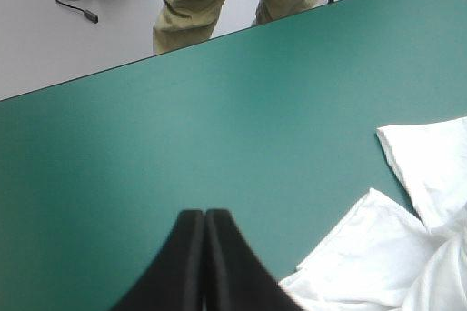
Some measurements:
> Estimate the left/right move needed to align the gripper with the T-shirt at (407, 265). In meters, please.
right 0.194 meters
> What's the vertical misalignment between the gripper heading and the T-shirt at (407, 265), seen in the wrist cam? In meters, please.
down 0.206 meters
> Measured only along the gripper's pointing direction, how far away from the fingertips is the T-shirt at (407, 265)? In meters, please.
0.251 meters
